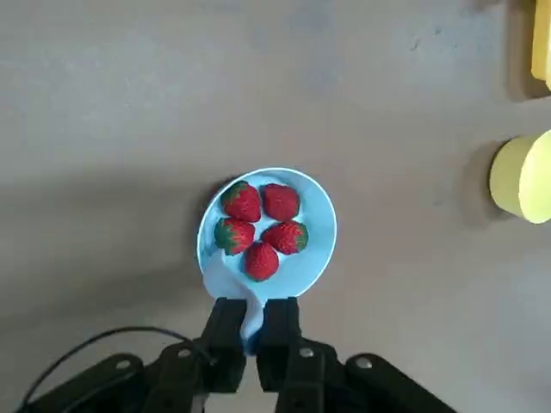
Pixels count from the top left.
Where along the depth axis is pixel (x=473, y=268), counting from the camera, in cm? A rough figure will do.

47

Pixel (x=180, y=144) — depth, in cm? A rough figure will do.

27

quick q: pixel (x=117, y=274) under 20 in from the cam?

yes

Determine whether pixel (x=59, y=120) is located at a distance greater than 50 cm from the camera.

no

